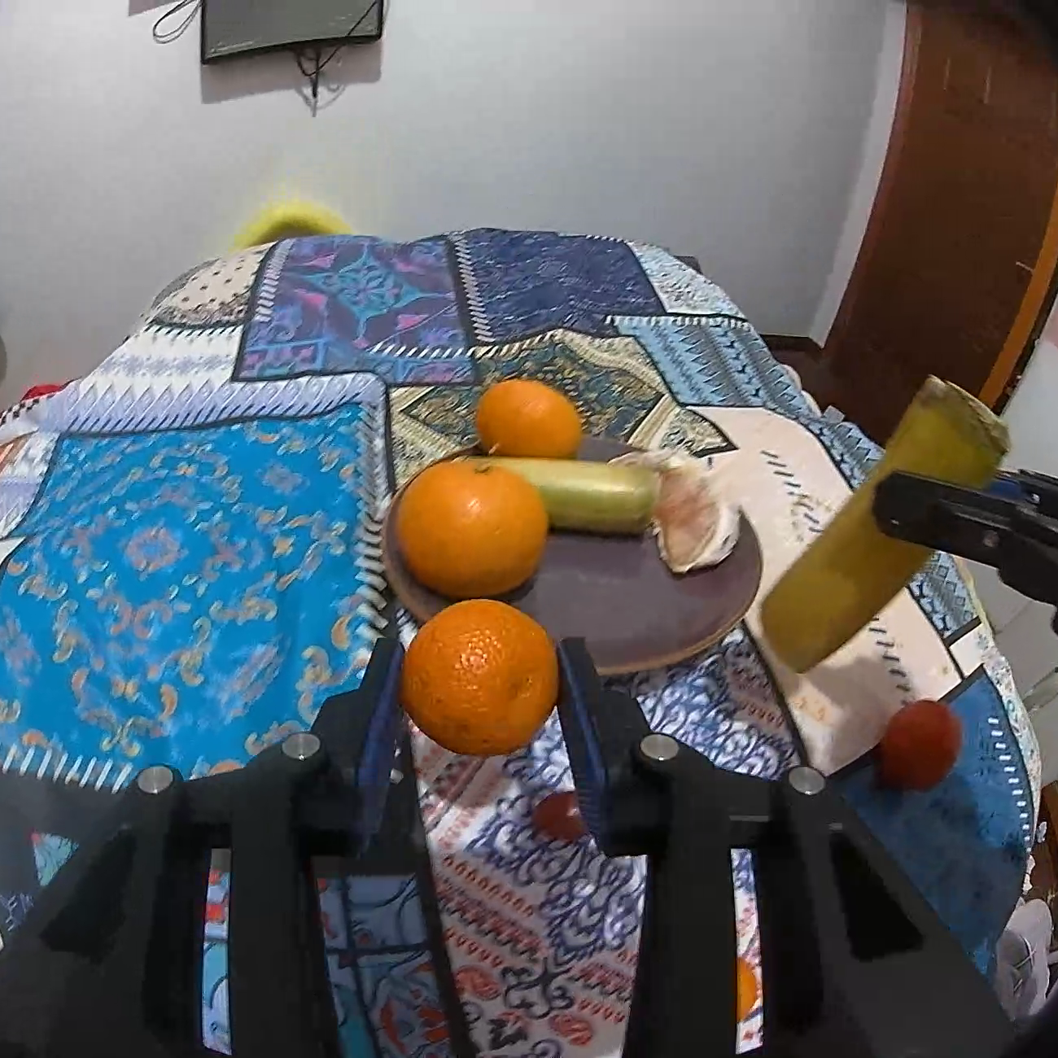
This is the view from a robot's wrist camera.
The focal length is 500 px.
What distance is there between the small orange seen at [479, 674] and the patchwork cloth seen at [163, 578]? 0.190m.
Let's figure out how wide the small orange seen at [479, 674] is. 0.034m.
Estimate how far from the lens the brown plate seen at [610, 592] is. 0.234m.
What's nearer the camera in this picture, the patchwork cloth seen at [163, 578] or the small orange seen at [479, 674]? The small orange.
